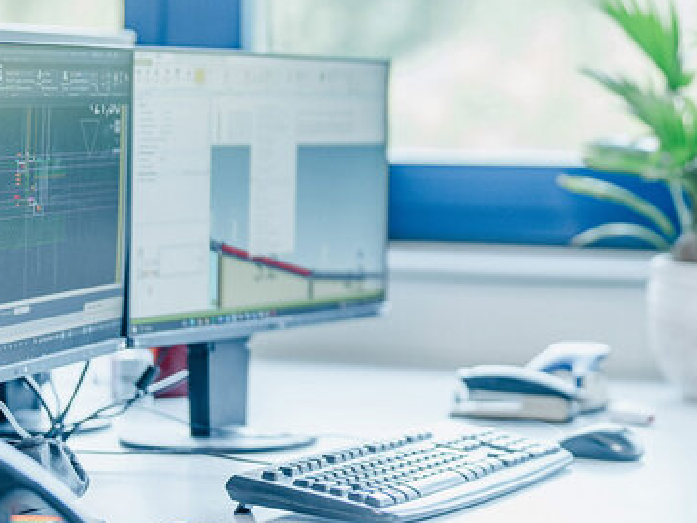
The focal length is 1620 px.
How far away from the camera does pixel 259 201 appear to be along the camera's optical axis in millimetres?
2099

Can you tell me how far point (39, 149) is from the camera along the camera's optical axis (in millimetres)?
1752

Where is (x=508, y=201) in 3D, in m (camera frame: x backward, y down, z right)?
(-2.85, -0.10, 0.28)

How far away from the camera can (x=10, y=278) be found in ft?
5.65

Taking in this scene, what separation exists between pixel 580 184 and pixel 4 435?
3.31 ft

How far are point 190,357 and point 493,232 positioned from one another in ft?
3.05

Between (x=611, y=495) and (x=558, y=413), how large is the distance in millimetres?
395

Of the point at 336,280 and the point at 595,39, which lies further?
the point at 595,39

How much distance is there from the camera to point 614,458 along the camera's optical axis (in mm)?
1914

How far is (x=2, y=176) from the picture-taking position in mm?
1699

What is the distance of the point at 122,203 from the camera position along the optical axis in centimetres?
190

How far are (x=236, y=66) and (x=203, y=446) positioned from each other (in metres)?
0.47

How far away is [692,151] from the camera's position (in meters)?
2.29

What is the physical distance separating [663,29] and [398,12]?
29.9 inches

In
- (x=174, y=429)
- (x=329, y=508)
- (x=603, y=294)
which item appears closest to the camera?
(x=329, y=508)

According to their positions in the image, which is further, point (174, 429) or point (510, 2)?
point (510, 2)

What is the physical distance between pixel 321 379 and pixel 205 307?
55cm

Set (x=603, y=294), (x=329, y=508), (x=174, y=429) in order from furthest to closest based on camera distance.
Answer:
1. (x=603, y=294)
2. (x=174, y=429)
3. (x=329, y=508)

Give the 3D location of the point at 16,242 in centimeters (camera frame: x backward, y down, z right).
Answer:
(-173, -2, -34)

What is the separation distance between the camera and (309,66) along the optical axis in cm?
216

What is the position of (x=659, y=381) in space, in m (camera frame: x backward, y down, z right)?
(-2.55, 0.19, 0.49)

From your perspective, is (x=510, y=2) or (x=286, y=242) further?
(x=510, y=2)

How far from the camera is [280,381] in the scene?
2.54m
